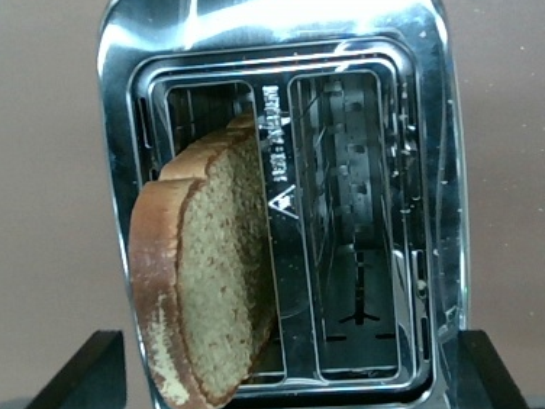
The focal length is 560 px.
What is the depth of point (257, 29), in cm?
22.5
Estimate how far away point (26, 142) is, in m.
0.433
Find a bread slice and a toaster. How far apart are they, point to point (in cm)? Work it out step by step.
Bread slice: pixel (202, 283), depth ~ 21.8 cm
Toaster: pixel (318, 32), depth ~ 22.3 cm
Difference across the image ~ 10.8 cm
Depth difference = 22.3 - 21.8 = 0.5 cm
Distance = sqrt(difference across the image**2 + depth difference**2) = sqrt(10.8**2 + 0.5**2) = 10.8 cm
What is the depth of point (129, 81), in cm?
23.3
